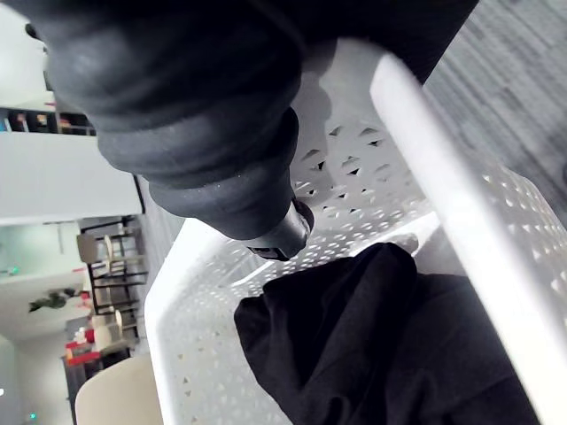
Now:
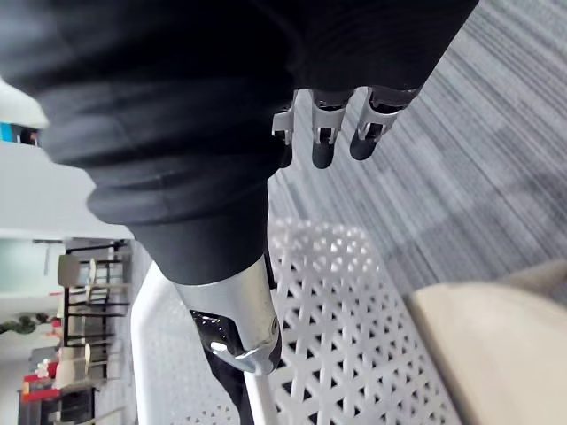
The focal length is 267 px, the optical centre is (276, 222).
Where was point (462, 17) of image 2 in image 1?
on the gripper
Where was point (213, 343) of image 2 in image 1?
moved
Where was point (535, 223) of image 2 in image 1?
hidden
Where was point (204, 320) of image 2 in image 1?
on the gripper
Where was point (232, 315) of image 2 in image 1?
moved
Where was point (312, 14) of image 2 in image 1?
on the gripper
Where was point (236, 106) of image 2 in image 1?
on the gripper
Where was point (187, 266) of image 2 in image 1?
on the gripper
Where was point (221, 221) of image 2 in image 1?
on the gripper
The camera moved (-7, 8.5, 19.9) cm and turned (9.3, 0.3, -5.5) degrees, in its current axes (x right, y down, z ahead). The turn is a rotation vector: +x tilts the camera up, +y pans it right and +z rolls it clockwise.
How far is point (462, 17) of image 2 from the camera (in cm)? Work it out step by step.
In image 1: it moves with the camera, so can't triangulate
Depth ≈ 7.0 cm
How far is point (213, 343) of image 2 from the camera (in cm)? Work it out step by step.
In image 1: it moved, so can't triangulate
Depth ≈ 8.3 cm
